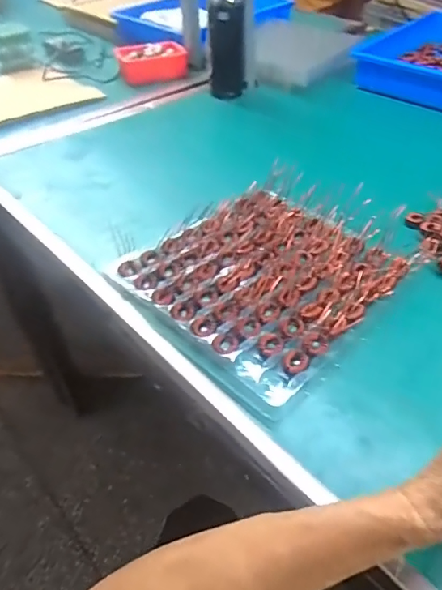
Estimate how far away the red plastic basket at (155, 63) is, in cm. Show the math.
Edge pixels: (118, 67), (188, 59)
True span ≈ 16.2 cm
Apparent span = √((188 − 118)² + (67 − 59)²) = 70 px
Focal length ≈ 470 px
Depth = focal length × true span ÷ apparent span = 470 × 16.2 ÷ 70 = 108.8 cm
